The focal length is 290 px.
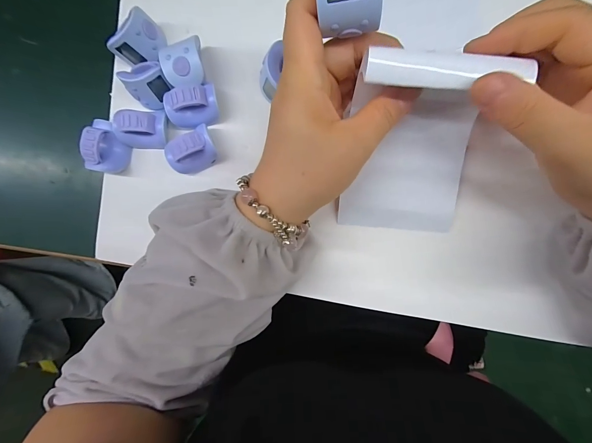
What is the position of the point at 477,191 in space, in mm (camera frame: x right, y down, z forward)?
(139, -23, 219)

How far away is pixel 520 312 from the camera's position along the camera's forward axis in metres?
0.22

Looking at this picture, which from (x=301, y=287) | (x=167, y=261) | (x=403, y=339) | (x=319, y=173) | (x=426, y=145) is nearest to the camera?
(x=319, y=173)

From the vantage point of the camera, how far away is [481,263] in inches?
8.73

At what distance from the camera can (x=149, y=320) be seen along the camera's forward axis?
0.18m

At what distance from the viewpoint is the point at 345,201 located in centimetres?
22.4

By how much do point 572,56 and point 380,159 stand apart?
4.26 inches

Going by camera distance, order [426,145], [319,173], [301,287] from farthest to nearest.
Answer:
1. [301,287]
2. [426,145]
3. [319,173]

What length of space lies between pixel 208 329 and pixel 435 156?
7.90 inches

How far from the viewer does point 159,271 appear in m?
0.19

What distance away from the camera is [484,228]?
0.22 m

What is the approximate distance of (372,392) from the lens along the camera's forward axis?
0.990 ft

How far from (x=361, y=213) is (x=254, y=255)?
98 mm

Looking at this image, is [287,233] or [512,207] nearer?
[287,233]

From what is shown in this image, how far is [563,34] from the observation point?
134 mm

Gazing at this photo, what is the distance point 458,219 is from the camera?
0.22m

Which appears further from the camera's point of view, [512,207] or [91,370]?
[512,207]

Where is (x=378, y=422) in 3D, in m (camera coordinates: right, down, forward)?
(0.085, 0.205, 0.289)

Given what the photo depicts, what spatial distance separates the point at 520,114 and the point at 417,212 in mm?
99

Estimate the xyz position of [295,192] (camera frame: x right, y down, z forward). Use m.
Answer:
(0.000, -0.017, 0.168)

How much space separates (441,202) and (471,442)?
226 millimetres

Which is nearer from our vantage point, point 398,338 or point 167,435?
point 167,435

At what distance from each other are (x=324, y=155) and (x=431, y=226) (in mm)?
121
